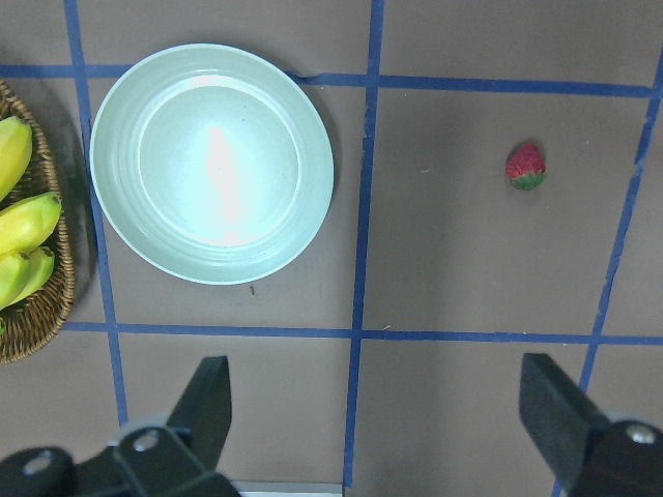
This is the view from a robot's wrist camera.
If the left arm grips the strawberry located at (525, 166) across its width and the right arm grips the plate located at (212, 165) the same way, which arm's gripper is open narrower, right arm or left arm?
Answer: left arm
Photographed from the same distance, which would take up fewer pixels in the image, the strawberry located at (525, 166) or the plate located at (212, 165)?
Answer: the strawberry
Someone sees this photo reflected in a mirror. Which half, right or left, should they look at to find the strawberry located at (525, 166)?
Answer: left
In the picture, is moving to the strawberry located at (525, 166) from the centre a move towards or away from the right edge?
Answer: towards
